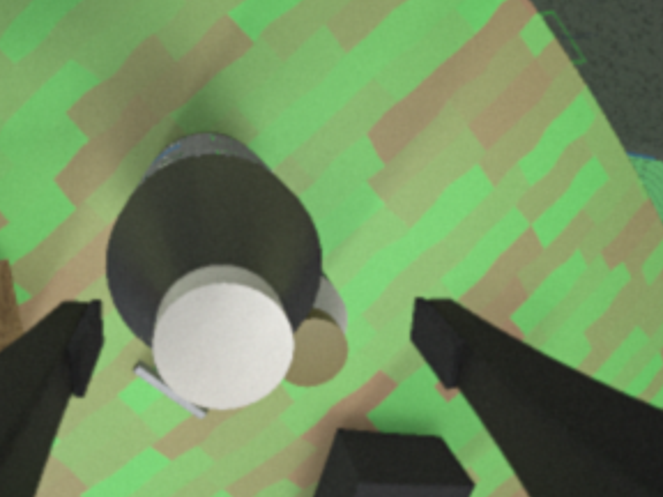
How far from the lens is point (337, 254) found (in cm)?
32.7

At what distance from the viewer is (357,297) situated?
33.6cm

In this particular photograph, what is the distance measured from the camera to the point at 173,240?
14.5 centimetres

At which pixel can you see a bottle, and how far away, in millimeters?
(219, 307), 119 millimeters

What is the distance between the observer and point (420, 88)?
313mm
